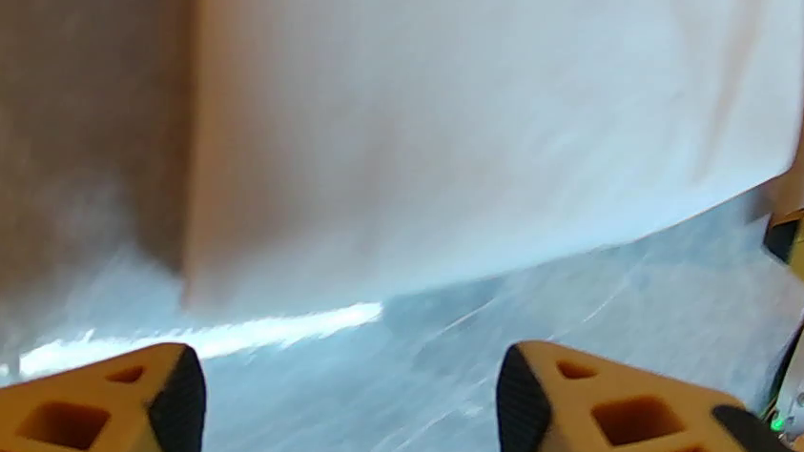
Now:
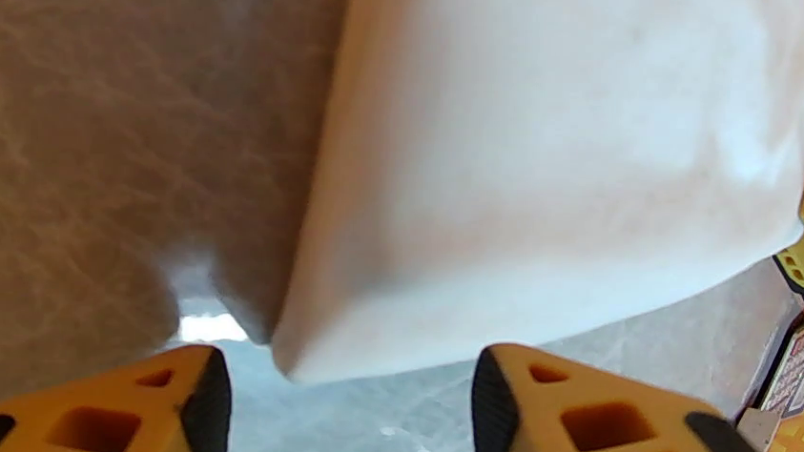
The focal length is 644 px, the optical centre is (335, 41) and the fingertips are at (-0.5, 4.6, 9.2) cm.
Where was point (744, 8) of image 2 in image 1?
out of view
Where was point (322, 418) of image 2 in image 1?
[333, 365]
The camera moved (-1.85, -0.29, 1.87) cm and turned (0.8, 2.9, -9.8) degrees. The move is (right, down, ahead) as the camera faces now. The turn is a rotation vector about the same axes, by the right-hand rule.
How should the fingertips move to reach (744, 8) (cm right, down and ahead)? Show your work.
Same point in image 1: out of view, so can't triangulate
Depth: about 18.4 cm
Right of the camera: about 13.9 cm
Down from the camera: about -1.1 cm
From the fingertips = (right, down, depth) - fingertips = (13.9, -1.1, 18.4) - (-0.5, 4.6, 9.2) = (14.4, -5.7, 9.2) cm
Would closing now pinch that exact spot? no
